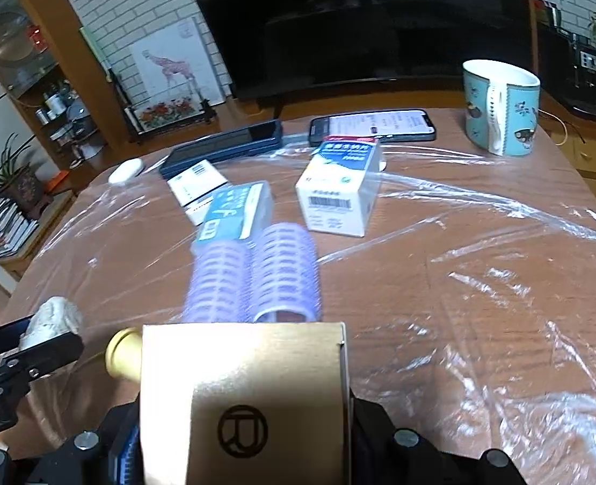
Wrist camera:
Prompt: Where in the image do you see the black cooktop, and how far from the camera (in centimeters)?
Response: The camera can't see the black cooktop from here.

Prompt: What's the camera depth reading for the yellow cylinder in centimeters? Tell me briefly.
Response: Looks like 18.7 centimetres.

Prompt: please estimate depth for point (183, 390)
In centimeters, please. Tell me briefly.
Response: Point (183, 390) sits about 8.1 centimetres away.

